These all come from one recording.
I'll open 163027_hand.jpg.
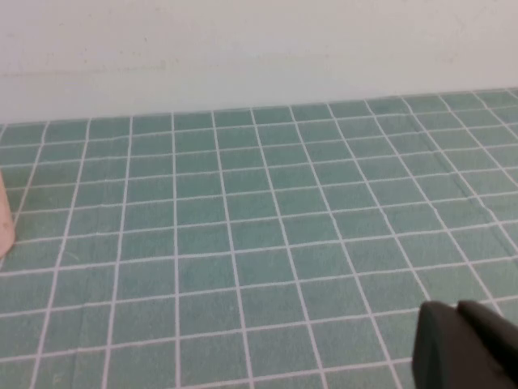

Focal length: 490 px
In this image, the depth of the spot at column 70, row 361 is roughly 32.9 centimetres.
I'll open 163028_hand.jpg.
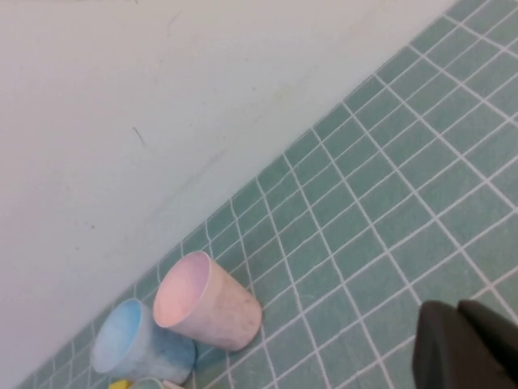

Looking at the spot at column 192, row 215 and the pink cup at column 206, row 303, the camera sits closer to the pink cup at column 206, row 303.
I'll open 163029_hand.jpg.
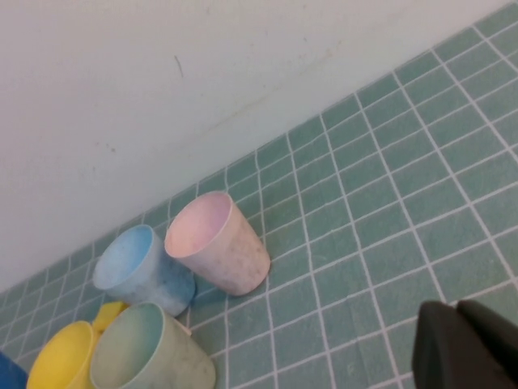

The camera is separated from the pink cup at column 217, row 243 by 41.0 centimetres.
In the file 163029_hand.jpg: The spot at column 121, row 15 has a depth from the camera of 51.3 centimetres.
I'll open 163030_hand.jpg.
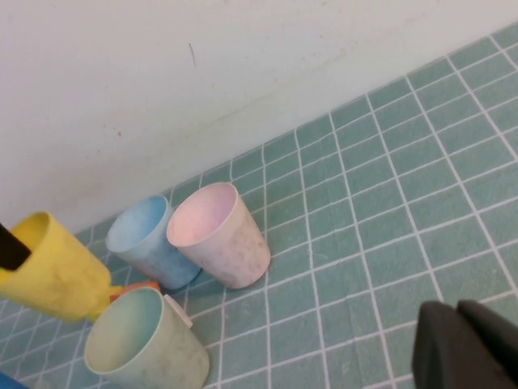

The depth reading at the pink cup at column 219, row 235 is 40.8 centimetres.
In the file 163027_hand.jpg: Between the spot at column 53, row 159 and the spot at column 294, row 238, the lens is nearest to the spot at column 294, row 238.
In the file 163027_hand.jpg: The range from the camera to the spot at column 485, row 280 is 38.6 centimetres.
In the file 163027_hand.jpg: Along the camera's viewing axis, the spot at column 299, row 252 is 40.5 centimetres out.
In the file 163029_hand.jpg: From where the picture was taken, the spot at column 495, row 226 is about 36.0 centimetres away.
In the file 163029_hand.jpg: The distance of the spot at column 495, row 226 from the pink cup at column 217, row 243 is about 21.2 centimetres.
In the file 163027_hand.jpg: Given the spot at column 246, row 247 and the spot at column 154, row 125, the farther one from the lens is the spot at column 154, row 125.
